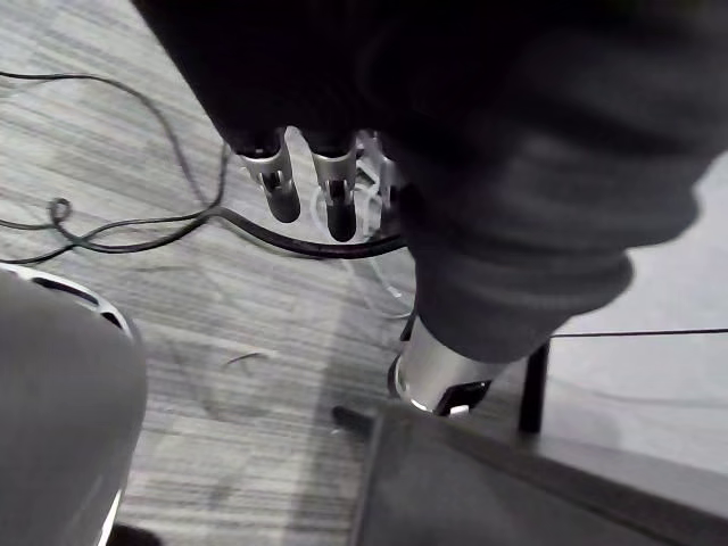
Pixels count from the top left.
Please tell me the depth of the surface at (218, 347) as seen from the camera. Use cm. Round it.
55 cm
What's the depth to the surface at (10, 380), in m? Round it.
0.14 m
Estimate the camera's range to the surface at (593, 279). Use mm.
63 mm
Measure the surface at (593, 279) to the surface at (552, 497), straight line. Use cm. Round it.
18 cm
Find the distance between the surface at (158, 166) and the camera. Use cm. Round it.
55 cm
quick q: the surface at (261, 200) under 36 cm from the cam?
No
